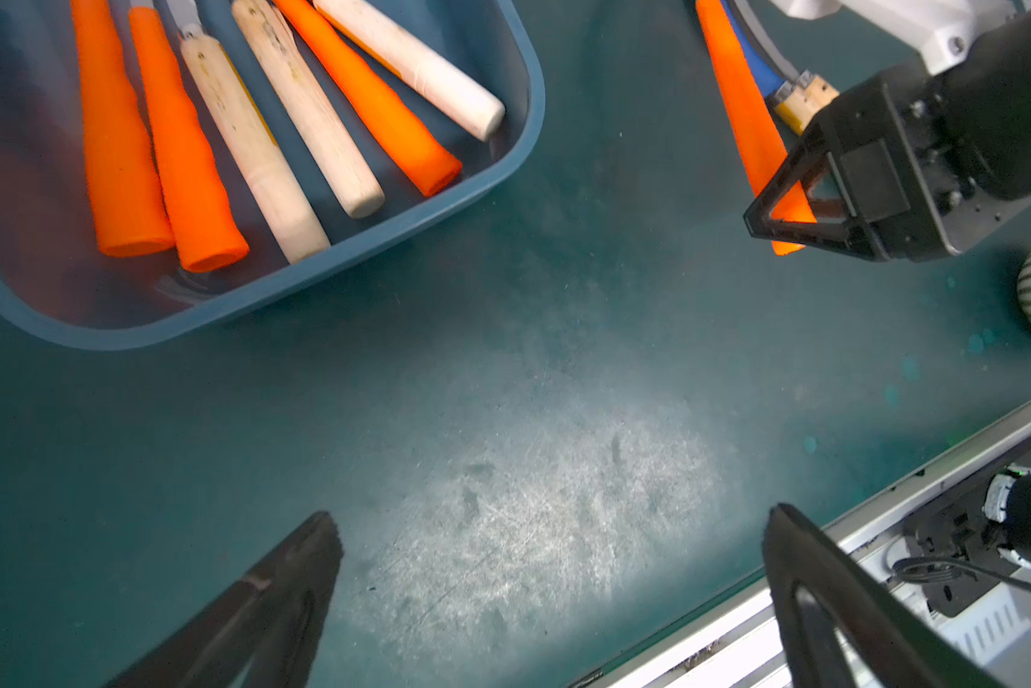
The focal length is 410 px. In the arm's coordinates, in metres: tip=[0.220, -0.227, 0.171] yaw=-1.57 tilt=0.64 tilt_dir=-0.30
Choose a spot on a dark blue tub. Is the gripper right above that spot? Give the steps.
Dark blue tub: at (83, 300)
Going straight down, the gripper lands at: (481, 440)
Error right in the image ~ -0.179 m
Error up in the image ~ 0.069 m
Image right, in the arm's axes = (cos(yaw), sin(yaw)) = (cos(-1.57), sin(-1.57)) = (0.001, -1.000)
Image up, in the arm's axes = (-sin(yaw), cos(yaw)) = (1.000, 0.001)
Move = error right * image right + error up * image up = -0.179 * (0.001, -1.000) + 0.069 * (1.000, 0.001) = (0.069, 0.179) m
Target = tip + move = (0.220, -0.227) + (0.069, 0.179) = (0.289, -0.048) m
Length of the move = sqrt(0.069**2 + 0.179**2) = 0.192 m
Lined up (within 0.02 m)? 0.192 >= 0.02, so no
